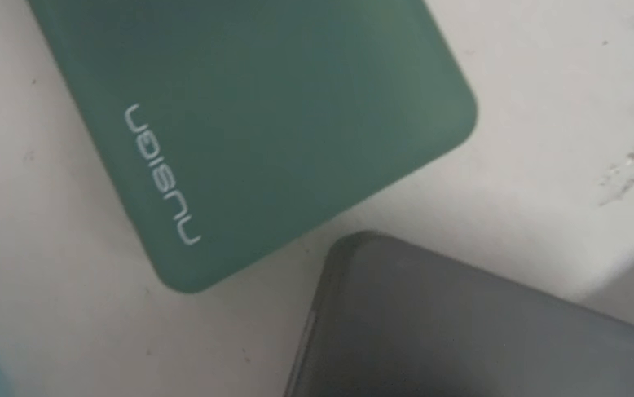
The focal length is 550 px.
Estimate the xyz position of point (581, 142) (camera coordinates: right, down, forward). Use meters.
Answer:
(0.056, -0.013, 0.137)

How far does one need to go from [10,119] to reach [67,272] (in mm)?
36

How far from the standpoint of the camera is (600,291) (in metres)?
0.138

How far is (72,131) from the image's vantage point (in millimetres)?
117

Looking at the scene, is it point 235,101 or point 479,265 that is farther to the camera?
point 479,265

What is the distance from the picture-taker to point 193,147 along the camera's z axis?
107 millimetres

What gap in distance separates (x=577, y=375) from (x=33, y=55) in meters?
0.128

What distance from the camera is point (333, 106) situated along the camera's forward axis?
0.112 meters

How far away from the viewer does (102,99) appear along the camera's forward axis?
0.104 m

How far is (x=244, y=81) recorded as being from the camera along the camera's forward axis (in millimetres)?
109

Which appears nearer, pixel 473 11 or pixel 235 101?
pixel 235 101

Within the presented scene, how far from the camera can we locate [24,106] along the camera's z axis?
0.115 meters

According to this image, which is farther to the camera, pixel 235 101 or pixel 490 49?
pixel 490 49

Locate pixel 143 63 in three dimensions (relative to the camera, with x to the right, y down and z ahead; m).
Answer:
(-0.035, -0.026, 0.105)

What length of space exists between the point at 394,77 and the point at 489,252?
0.044m

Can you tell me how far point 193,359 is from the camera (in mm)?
122

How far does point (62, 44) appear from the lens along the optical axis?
0.103m

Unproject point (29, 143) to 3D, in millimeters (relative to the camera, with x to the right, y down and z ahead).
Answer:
(-66, -11, 115)

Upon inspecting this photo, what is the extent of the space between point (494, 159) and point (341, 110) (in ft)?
0.133

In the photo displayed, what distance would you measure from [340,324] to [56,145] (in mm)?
71

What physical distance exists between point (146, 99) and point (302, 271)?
0.163 ft
